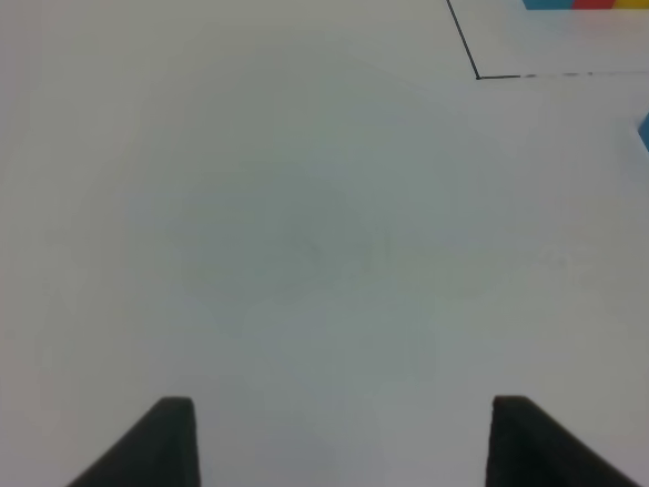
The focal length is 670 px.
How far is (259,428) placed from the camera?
36.3cm

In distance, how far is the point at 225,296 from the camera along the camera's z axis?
1.344ft

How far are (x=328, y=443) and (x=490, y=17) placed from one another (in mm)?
414

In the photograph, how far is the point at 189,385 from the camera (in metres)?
0.37

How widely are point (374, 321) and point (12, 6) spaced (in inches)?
15.81

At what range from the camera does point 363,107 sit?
1.704ft

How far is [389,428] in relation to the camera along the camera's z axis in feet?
1.21

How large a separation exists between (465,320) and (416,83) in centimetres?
21.5

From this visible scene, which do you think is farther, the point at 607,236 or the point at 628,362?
the point at 607,236

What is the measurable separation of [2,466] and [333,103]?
32.9 cm

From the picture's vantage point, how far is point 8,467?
34.1cm

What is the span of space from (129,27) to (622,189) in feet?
1.32

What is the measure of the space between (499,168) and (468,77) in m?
0.10

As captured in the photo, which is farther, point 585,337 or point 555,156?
point 555,156

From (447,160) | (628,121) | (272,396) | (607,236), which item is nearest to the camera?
(272,396)

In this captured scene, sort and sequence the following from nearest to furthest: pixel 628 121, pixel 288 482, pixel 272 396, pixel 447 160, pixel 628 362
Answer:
pixel 288 482 < pixel 272 396 < pixel 628 362 < pixel 447 160 < pixel 628 121

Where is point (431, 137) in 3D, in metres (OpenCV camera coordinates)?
(0.080, -0.080, 0.506)

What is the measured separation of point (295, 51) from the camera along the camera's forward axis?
1.811 ft

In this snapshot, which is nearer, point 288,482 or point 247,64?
point 288,482

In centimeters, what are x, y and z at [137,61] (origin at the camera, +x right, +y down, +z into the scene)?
(-14.6, -14.1, 52.9)

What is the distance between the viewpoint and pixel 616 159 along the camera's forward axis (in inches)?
19.96

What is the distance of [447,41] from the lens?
575 mm

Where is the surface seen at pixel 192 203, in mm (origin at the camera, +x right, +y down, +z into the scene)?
(-88, -27, 450)
